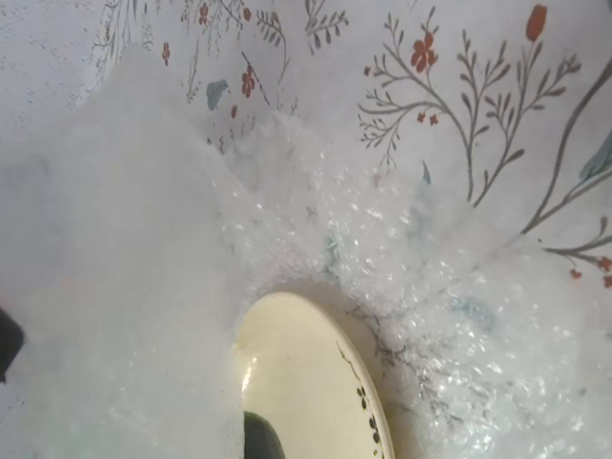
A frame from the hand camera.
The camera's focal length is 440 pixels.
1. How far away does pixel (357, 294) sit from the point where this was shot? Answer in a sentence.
Pixel (357, 294) has a depth from the camera of 0.212 meters.
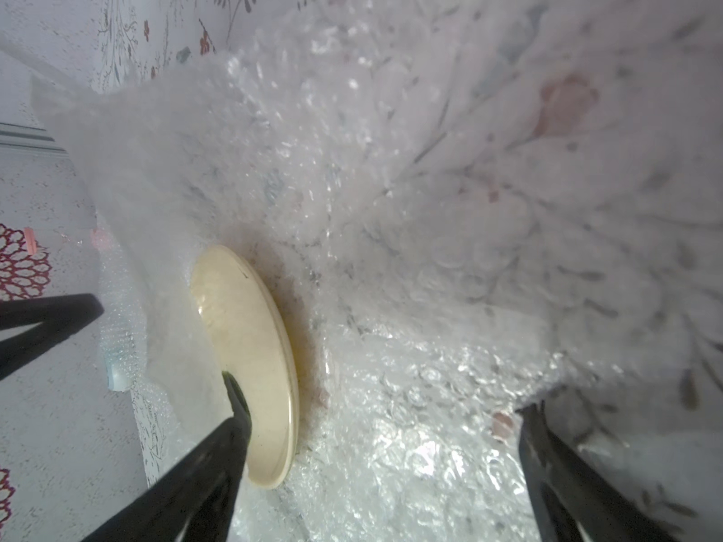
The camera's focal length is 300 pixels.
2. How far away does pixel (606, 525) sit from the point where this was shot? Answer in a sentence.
Pixel (606, 525) has a depth from the camera of 0.058 meters.
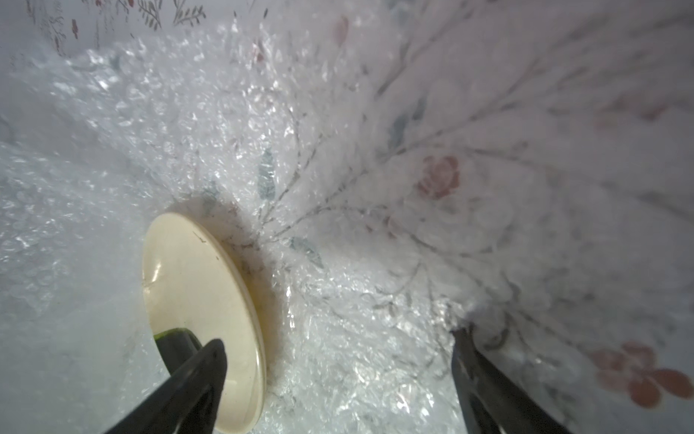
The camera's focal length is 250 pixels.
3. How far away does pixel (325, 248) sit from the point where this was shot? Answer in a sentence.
Pixel (325, 248) has a depth from the camera of 0.126 meters.
